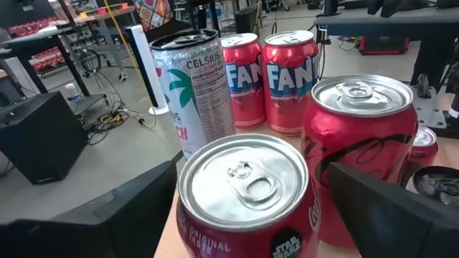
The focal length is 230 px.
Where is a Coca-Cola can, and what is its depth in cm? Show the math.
Position in the image: (244, 201)
Edge pixels: (178, 195), (314, 195)
Apparent size = 314 - 178 = 136 px
Real size ≈ 5.5 cm
Depth = focal length × real size / apparent size = 230 × 5.5 / 136 = 9.3 cm
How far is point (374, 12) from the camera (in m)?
0.120
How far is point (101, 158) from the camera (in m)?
2.096
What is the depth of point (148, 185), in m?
0.079
